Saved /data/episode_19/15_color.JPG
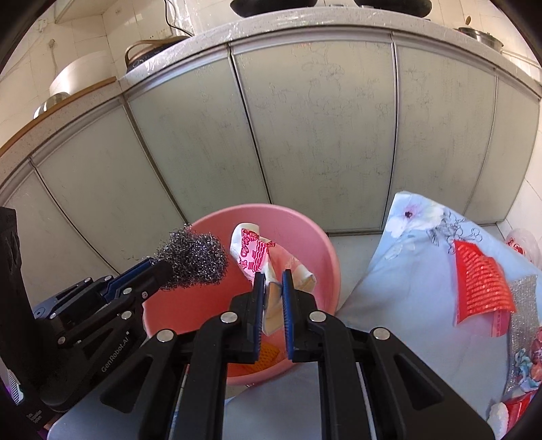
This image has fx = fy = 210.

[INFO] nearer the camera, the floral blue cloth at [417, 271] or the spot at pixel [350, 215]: floral blue cloth at [417, 271]
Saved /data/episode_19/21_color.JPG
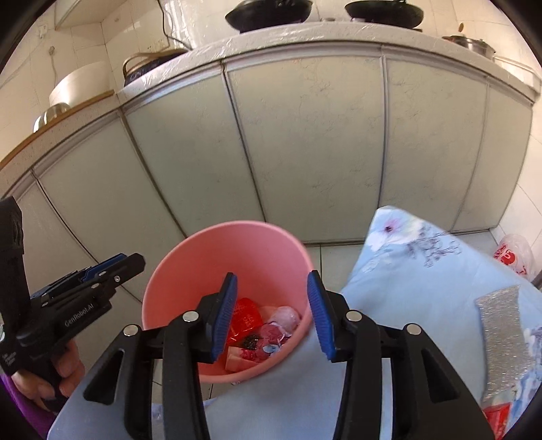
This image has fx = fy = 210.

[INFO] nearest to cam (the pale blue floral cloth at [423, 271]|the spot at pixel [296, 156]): pale blue floral cloth at [423, 271]
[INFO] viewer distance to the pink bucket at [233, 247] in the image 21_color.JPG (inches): 12.9
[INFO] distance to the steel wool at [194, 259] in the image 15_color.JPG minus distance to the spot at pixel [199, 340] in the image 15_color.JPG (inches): 4.4
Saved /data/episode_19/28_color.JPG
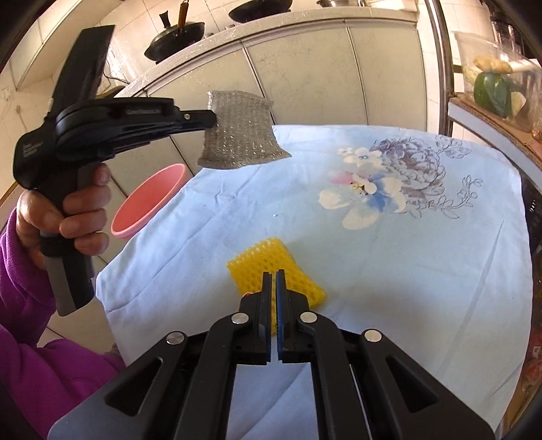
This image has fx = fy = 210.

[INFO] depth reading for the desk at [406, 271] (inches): 5.6
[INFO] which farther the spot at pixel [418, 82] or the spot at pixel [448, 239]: spot at pixel [418, 82]
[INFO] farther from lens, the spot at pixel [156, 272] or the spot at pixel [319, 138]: spot at pixel [319, 138]
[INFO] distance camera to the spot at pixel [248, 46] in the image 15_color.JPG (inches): 14.0
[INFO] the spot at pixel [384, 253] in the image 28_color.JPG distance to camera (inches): 6.3
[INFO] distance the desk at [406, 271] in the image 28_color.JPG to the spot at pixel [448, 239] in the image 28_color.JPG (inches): 2.3
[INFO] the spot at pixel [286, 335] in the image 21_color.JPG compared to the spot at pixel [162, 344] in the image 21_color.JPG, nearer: spot at pixel [162, 344] in the image 21_color.JPG
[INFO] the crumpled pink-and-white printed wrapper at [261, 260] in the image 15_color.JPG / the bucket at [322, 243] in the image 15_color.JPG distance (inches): 3.6
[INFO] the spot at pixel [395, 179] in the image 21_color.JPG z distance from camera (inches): 21.8
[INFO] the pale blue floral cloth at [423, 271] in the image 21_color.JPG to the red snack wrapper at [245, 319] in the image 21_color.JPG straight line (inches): 11.6
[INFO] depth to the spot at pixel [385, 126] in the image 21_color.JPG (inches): 17.8
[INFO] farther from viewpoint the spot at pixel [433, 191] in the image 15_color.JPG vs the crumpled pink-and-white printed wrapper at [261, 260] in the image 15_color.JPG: spot at pixel [433, 191] in the image 15_color.JPG
